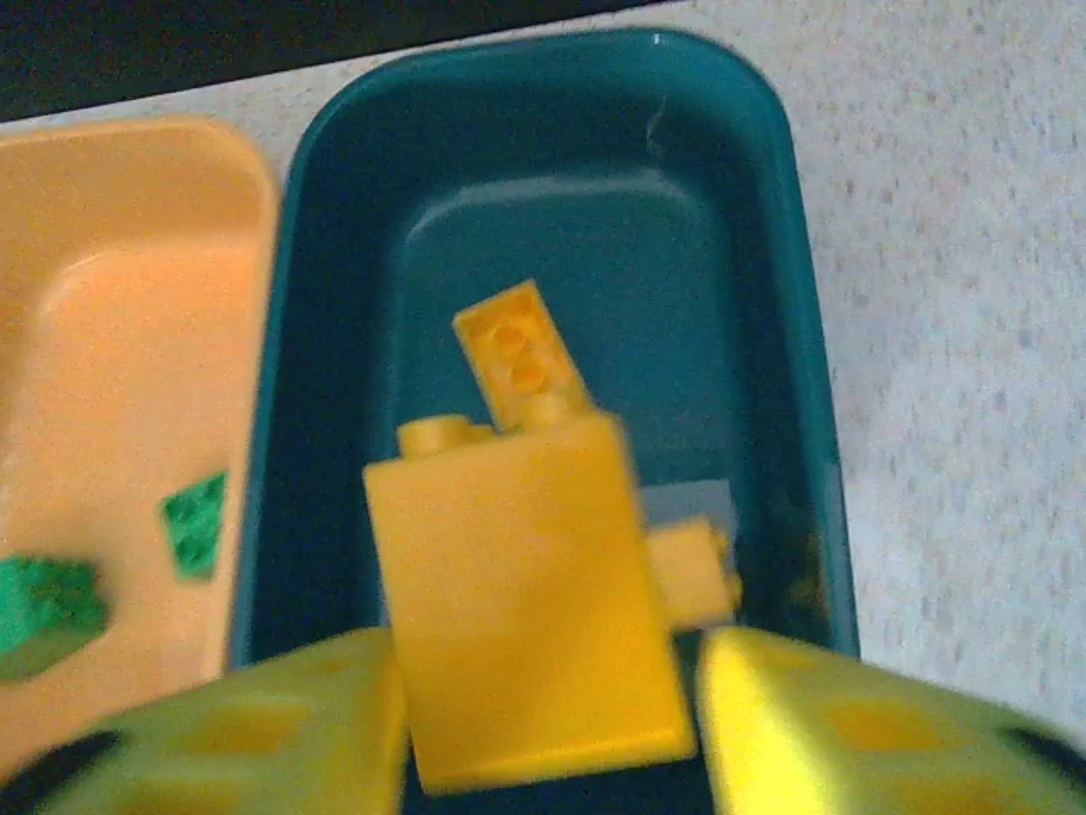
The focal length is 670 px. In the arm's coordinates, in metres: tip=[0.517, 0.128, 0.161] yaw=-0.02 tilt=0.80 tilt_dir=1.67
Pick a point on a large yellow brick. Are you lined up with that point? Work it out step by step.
Large yellow brick: at (518, 595)
Going straight down, the gripper lands at: (555, 661)
Error right in the picture ≈ -0.003 m
Error up in the picture ≈ 0.008 m
Picture right, in the arm's axes = (cos(yaw), sin(yaw)) = (cos(-0.02), sin(-0.02)) = (1.000, -0.020)
Picture up, in the arm's axes = (-sin(yaw), cos(yaw)) = (0.020, 1.000)
Move = error right · picture right + error up · picture up = -0.003 · (1.000, -0.020) + 0.008 · (0.020, 1.000) = (-0.003, 0.008) m
New position = tip + move = (0.517, 0.128) + (-0.003, 0.008) = (0.514, 0.136) m
Distance to move = √((-0.003)² + 0.008²) = 0.009 m
Lined up (within 0.02 m)? 0.009 < 0.02, so yes
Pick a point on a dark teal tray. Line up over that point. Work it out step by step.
Dark teal tray: at (798, 340)
Going straight down, the gripper lands at: (555, 661)
Error right in the picture ≈ 0.061 m
Error up in the picture ≈ 0.084 m
Picture right, in the arm's axes = (cos(yaw), sin(yaw)) = (cos(-0.02), sin(-0.02)) = (1.000, -0.020)
Picture up, in the arm's axes = (-sin(yaw), cos(yaw)) = (0.020, 1.000)
Move = error right · picture right + error up · picture up = 0.061 · (1.000, -0.020) + 0.084 · (0.020, 1.000) = (0.063, 0.083) m
New position = tip + move = (0.517, 0.128) + (0.063, 0.083) = (0.580, 0.211) m
Distance to move = √(0.063² + 0.083²) = 0.104 m
Lined up before the move (within 0.02 m)? 0.104 ≥ 0.02, so no
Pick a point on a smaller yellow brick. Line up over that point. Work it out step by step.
Smaller yellow brick: at (518, 359)
Going straight down, the gripper lands at: (555, 661)
Error right in the picture ≈ -0.026 m
Error up in the picture ≈ 0.097 m
Picture right, in the arm's axes = (cos(yaw), sin(yaw)) = (cos(-0.02), sin(-0.02)) = (1.000, -0.020)
Picture up, in the arm's axes = (-sin(yaw), cos(yaw)) = (0.020, 1.000)
Move = error right · picture right + error up · picture up = -0.026 · (1.000, -0.020) + 0.097 · (0.020, 1.000) = (-0.024, 0.098) m
New position = tip + move = (0.517, 0.128) + (-0.024, 0.098) = (0.493, 0.226) m
Distance to move = √((-0.024)² + 0.098²) = 0.101 m
Lined up before the move (within 0.02 m)? 0.101 ≥ 0.02, so no
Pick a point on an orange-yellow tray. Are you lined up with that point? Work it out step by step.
Orange-yellow tray: at (102, 221)
Going straight down, the gripper lands at: (555, 661)
Error right in the picture ≈ -0.207 m
Error up in the picture ≈ 0.172 m
Picture right, in the arm's axes = (cos(yaw), sin(yaw)) = (cos(-0.02), sin(-0.02)) = (1.000, -0.020)
Picture up, in the arm's axes = (-sin(yaw), cos(yaw)) = (0.020, 1.000)
Move = error right · picture right + error up · picture up = -0.207 · (1.000, -0.020) + 0.172 · (0.020, 1.000) = (-0.204, 0.176) m
New position = tip + move = (0.517, 0.128) + (-0.204, 0.176) = (0.313, 0.304) m
Distance to move = √((-0.204)² + 0.176²) = 0.269 m
Lined up (within 0.02 m)? 0.269 ≥ 0.02, so no
